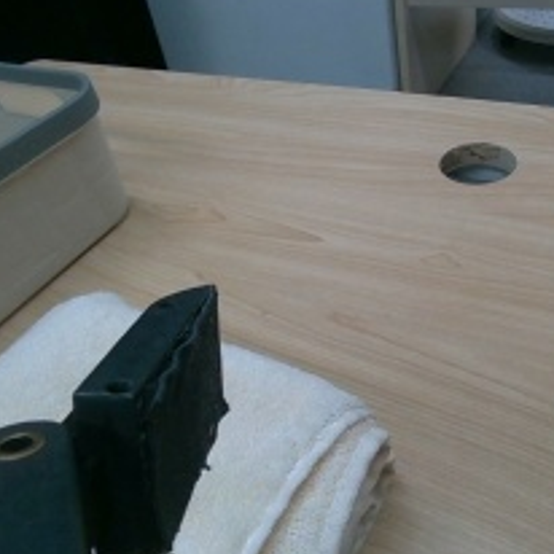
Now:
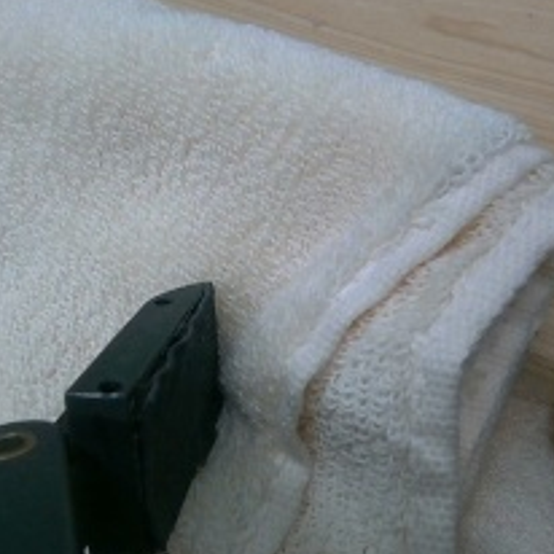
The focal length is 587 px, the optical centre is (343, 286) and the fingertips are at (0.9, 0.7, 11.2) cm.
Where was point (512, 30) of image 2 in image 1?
[377, 324]
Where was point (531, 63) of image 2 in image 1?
[386, 345]
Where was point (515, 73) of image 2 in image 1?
[377, 351]
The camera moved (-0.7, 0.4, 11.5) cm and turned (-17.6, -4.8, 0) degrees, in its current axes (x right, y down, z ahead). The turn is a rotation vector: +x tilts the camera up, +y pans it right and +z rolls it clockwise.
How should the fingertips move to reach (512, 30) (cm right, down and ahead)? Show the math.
Same point in image 1: (377, 324)
Lens distortion: small
Corrected for the turn = (377, 324) rotated by (17.6, 4.8, 0) degrees = (429, 140)
Parallax in y = 140 − 30 = 110 px
Pixels from centre = 140 − 286 = -146 px
Depth = (focal length × move down − pixels from centre × move ahead) ÷ parallax = (587 × 0.4 − (-146) × 11.5) ÷ 110 = (234.8 − (-1679)) ÷ 110 = 1913.8 ÷ 110 = 17.4 cm
Right of the camera = (x − centre x) × depth ÷ focal length = (512 − 343) × 17.4 ÷ 587 = 5.0 cm
Down from the camera = (y − centre y) × depth ÷ focal length = (30 − 286) × 17.4 ÷ 587 = -7.6 cm
From the fingertips = (right, down, depth) − fingertips = (5.0, -7.6, 17.4) − (0.9, 0.7, 11.2) = (4.1, -8.3, 6.2) cm
Between the fingers? no
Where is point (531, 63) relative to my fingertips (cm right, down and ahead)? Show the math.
Same point in image 1: (386, 345)
Lens distortion: small
Corrected for the turn = (386, 345) rotated by (17.6, 4.8, 0) degrees = (437, 162)
Parallax in y = 162 − 63 = 99 px
Pixels from centre = 162 − 286 = -124 px
Depth = (focal length × move down − pixels from centre × move ahead) ÷ parallax = (587 × 0.4 − (-124) × 11.5) ÷ 99 = (234.8 − (-1426)) ÷ 99 = 1660.8 ÷ 99 = 16.8 cm
Right of the camera = (x − centre x) × depth ÷ focal length = (531 − 343) × 16.8 ÷ 587 = 5.4 cm
Down from the camera = (y − centre y) × depth ÷ focal length = (63 − 286) × 16.8 ÷ 587 = -6.4 cm
From the fingertips = (right, down, depth) − fingertips = (5.4, -6.4, 16.8) − (0.9, 0.7, 11.2) = (4.5, -7.1, 5.6) cm
Between the fingers? no
